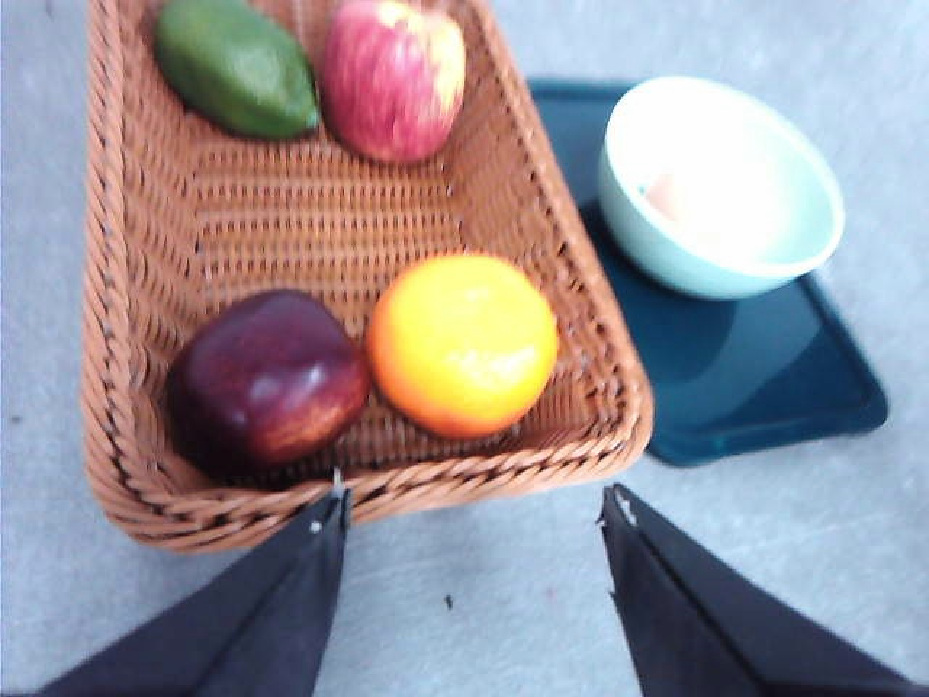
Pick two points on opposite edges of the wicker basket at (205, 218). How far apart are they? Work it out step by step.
Actual size ≈ 19.8 cm
Edge pixels: (86, 275), (603, 275)
Size in pixels = 603 − 86 = 517 px
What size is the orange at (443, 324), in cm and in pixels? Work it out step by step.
Actual size ≈ 7.3 cm
Edge pixels: (398, 278), (528, 409)
Size in pixels = √((528 − 398)² + (409 − 278)²) = 185 px
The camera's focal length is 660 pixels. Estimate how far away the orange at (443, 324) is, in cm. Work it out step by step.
Depth = focal length × actual size / size in pixels = 660 × 7.3 / 185 = 26.0 cm
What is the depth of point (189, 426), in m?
0.223
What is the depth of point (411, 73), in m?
0.308
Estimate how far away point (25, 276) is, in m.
0.286
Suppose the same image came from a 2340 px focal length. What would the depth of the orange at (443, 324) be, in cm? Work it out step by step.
Depth = focal length × actual size / size in pixels = 2340 × 7.3 / 185 = 92.3 cm
